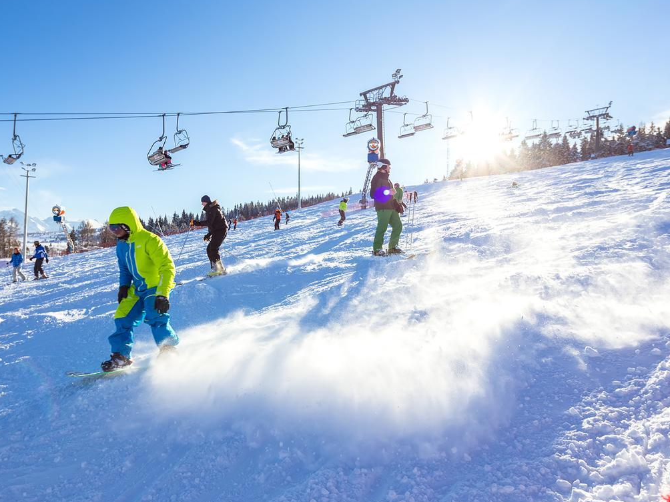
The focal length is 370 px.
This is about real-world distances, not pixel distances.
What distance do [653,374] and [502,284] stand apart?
224 centimetres

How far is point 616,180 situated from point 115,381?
18229 millimetres

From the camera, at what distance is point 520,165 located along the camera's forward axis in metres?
79.1

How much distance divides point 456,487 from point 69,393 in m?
3.48

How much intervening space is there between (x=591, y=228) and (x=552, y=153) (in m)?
73.9

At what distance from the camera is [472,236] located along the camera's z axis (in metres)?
8.92

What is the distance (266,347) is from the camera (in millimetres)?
3892

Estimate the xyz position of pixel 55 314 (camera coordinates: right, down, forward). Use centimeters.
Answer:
(-530, 120, 664)

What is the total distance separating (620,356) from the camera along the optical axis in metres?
3.12

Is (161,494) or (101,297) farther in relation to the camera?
(101,297)

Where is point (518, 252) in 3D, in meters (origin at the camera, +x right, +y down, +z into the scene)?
(3.25, 0.03, 6.95)

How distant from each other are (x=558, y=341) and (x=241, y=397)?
277 cm

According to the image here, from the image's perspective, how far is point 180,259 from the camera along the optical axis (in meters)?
14.0

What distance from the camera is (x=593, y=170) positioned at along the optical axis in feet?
73.2

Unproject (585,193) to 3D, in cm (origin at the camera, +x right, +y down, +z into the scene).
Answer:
(837, -194, 1332)

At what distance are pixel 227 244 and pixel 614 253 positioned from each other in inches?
609

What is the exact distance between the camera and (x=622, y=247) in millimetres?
5718

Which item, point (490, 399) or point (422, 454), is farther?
point (490, 399)

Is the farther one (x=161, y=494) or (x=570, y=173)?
(x=570, y=173)

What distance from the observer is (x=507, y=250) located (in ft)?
23.8

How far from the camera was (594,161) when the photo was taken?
1106 inches

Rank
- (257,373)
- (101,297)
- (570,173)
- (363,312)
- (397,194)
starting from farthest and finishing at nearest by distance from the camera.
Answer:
(570,173) > (397,194) > (101,297) > (363,312) > (257,373)

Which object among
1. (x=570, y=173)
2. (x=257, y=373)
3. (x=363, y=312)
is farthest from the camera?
(x=570, y=173)
